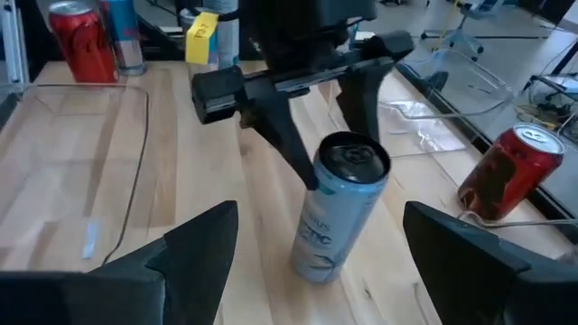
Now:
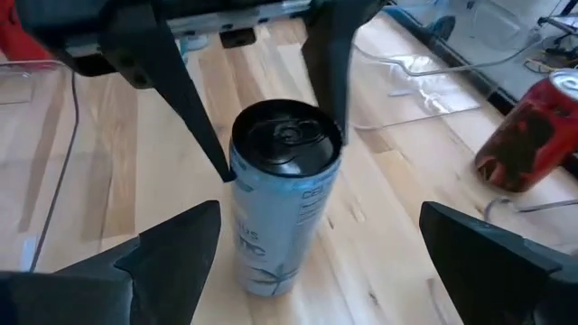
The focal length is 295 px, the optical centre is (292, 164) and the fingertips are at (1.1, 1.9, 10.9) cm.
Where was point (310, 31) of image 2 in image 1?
[343, 86]
